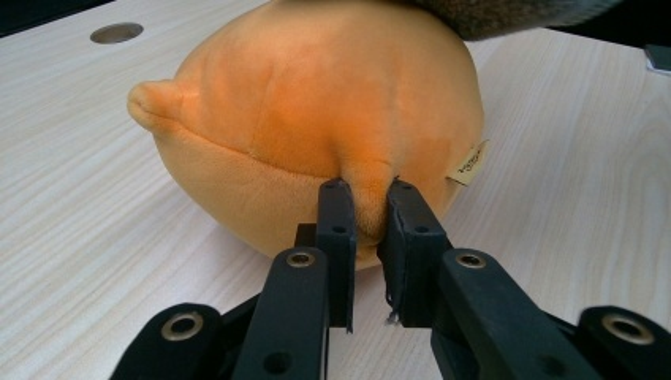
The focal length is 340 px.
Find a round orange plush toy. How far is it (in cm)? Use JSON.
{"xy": [317, 119], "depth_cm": 9.7}
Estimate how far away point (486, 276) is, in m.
0.065
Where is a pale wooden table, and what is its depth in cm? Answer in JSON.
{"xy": [72, 206], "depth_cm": 19.3}
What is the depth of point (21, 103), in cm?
26.2
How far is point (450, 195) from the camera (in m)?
0.130
